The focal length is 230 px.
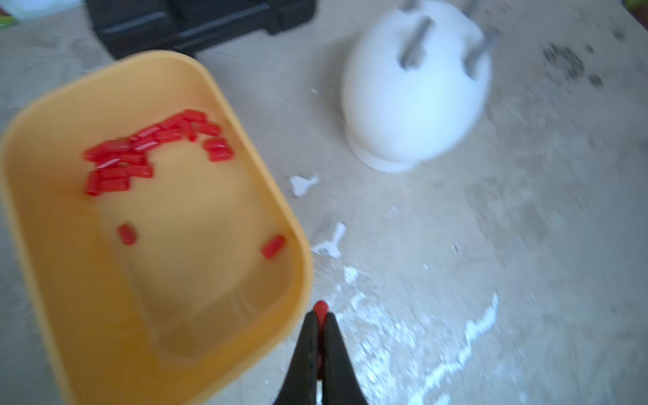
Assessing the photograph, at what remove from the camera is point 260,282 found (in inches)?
8.24

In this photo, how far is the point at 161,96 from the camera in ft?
0.72

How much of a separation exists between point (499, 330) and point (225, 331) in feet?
0.83

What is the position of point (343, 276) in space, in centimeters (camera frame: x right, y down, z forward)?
(2.0, 7.0, 21.8)

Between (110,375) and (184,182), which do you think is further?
(184,182)

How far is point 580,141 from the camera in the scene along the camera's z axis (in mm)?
273

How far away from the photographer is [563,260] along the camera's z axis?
0.771 ft

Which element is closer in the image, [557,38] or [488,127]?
[488,127]

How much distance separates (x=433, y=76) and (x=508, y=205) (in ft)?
0.60

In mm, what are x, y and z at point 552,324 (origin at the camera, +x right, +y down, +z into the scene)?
(223, 113, 219)

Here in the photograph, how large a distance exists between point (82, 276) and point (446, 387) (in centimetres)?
30.8

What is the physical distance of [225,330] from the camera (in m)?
0.20

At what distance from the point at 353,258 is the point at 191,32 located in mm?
270

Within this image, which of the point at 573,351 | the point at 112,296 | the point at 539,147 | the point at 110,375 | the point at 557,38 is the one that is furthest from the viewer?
the point at 557,38

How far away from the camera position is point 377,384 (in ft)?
0.65

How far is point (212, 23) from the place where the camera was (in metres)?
0.24

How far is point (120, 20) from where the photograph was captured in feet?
0.67

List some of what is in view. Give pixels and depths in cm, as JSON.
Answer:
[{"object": "white dome", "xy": [414, 112], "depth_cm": 15.8}, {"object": "yellow tray", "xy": [52, 280], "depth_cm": 15.2}]
